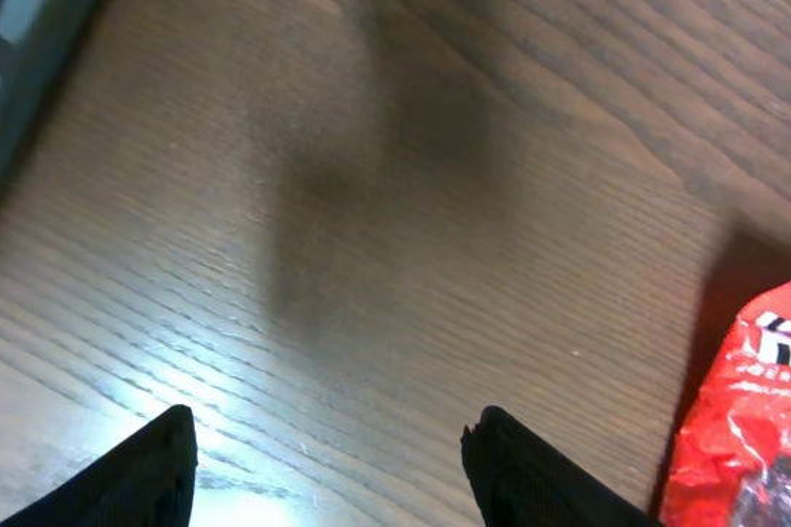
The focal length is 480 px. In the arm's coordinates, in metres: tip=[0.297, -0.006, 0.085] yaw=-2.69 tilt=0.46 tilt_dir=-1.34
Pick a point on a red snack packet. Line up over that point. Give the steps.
Red snack packet: pixel (731, 473)
Where the gripper would land: (300, 346)
Offset right in the picture ~ 0.168 m
Offset up in the picture ~ -0.047 m
Picture right, in the arm's axes = (cos(yaw), sin(yaw)) = (cos(-2.69), sin(-2.69)) = (-0.900, -0.436)
Picture up, in the arm's axes = (-sin(yaw), cos(yaw)) = (0.436, -0.900)
Move = offset right * picture right + offset up * picture up = 0.168 * (-0.900, -0.436) + (-0.047) * (0.436, -0.900) = (-0.172, -0.031) m
Target = tip + move = (0.297, -0.006) + (-0.172, -0.031) = (0.125, -0.037) m
Distance to move = sqrt((-0.172)**2 + (-0.031)**2) = 0.175 m
Lined up before the move (within 0.02 m)? 0.175 >= 0.02, so no
